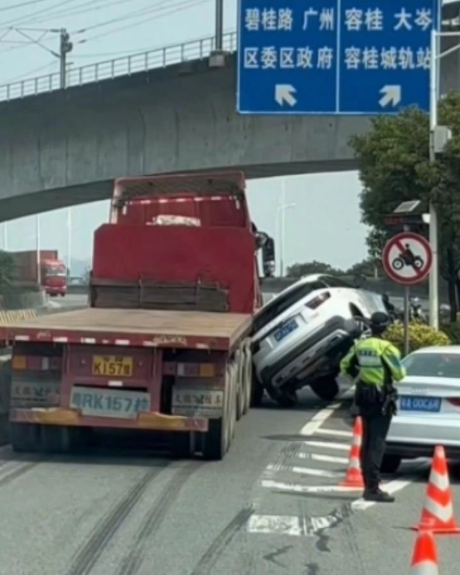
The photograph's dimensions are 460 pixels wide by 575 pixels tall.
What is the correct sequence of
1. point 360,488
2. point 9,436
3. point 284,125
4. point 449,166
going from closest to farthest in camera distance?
point 360,488
point 9,436
point 449,166
point 284,125

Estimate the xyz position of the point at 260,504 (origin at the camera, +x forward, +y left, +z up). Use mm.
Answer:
(12340, -267, -1881)

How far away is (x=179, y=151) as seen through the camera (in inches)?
1722

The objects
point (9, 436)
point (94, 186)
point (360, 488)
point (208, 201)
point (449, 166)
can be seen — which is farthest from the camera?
point (94, 186)

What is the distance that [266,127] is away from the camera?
134 ft

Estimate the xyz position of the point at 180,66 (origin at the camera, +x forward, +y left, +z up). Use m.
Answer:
(42.66, 1.49, 6.65)

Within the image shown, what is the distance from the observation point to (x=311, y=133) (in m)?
39.7

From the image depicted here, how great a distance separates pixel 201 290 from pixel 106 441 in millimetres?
2950

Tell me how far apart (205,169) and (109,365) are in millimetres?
28447

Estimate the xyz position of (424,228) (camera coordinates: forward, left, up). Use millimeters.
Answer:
(31703, -4364, 1317)

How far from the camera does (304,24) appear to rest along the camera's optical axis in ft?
92.9

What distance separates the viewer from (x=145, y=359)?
592 inches

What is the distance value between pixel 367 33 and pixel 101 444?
44.7 ft

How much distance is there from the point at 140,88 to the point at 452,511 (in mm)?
34396

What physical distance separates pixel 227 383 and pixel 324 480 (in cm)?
194

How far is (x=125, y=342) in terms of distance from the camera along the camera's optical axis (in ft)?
49.0

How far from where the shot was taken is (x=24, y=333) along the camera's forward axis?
49.3 feet

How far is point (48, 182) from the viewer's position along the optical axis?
159 ft

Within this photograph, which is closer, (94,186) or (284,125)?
(284,125)

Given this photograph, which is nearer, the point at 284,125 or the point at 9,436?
the point at 9,436

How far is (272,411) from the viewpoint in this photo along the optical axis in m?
23.0

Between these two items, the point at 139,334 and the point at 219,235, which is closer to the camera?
the point at 139,334

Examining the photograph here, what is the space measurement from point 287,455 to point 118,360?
2569 millimetres
